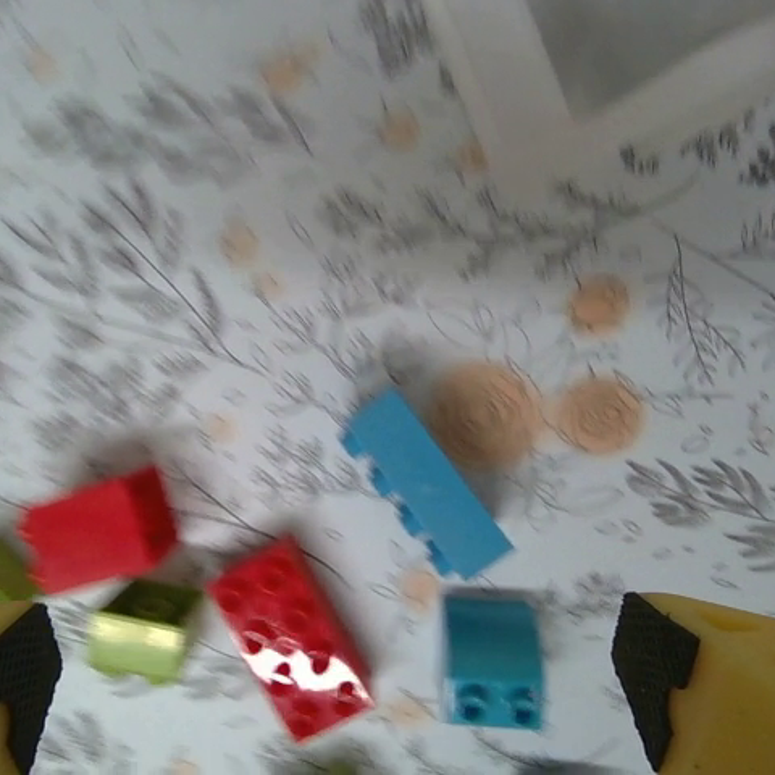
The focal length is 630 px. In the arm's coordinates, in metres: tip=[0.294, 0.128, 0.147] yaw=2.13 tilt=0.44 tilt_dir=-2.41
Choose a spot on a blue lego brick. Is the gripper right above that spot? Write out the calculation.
Blue lego brick: pixel (443, 515)
Where the gripper would land: (359, 481)
Error right in the image: about 0.026 m
Error up in the image: about -0.005 m
Image right, in the arm's axes = (cos(yaw), sin(yaw)) = (cos(2.13), sin(2.13)) = (-0.531, 0.848)
Image up, in the arm's axes = (-sin(yaw), cos(yaw)) = (-0.848, -0.531)
Move = error right * image right + error up * image up = 0.026 * (-0.531, 0.848) + (-0.005) * (-0.848, -0.531) = (-0.010, 0.025) m
Target = tip + move = (0.294, 0.128) + (-0.010, 0.025) = (0.284, 0.153) m
Distance to move = sqrt((-0.010)^2 + 0.025^2) = 0.027 m
Lined up (within 0.02 m)? 0.027 >= 0.02, so no
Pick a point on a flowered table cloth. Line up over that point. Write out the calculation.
Flowered table cloth: pixel (238, 226)
Where the gripper would land: (359, 481)
Error right in the image: about -0.043 m
Error up in the image: about 0.093 m
Image right, in the arm's axes = (cos(yaw), sin(yaw)) = (cos(2.13), sin(2.13)) = (-0.531, 0.848)
Image up, in the arm's axes = (-sin(yaw), cos(yaw)) = (-0.848, -0.531)
Move = error right * image right + error up * image up = -0.043 * (-0.531, 0.848) + 0.093 * (-0.848, -0.531) = (-0.056, -0.086) m
Target = tip + move = (0.294, 0.128) + (-0.056, -0.086) = (0.238, 0.042) m
Distance to move = sqrt((-0.056)^2 + (-0.086)^2) = 0.103 m
Lined up before the move (within 0.02 m)? 0.103 >= 0.02, so no
